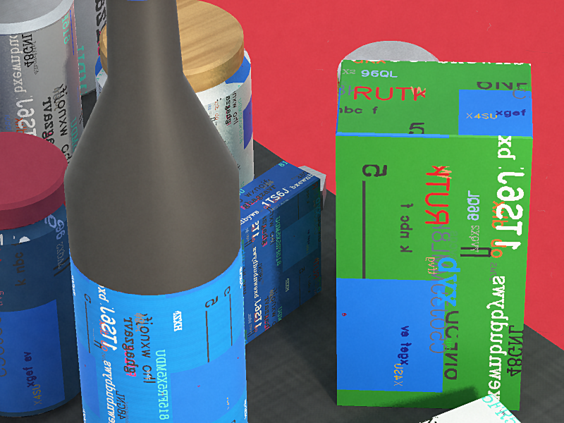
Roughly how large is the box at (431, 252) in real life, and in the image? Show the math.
True size ≈ 17.5 cm
Opposite edges: (428, 407), (435, 61)
Apparent size = √((435 - 428)² + (407 - 61)²) = 346 px
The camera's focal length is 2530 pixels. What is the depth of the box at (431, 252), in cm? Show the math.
Distance from the camera = focal length · true size / apparent size = 2530 · 17.5 / 346 = 128.0 cm
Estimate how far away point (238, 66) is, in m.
1.305
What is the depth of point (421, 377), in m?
1.242
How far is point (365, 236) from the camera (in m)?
1.193
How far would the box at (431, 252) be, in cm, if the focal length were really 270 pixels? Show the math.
Distance from the camera = focal length · true size / apparent size = 270 · 17.5 / 346 = 13.7 cm
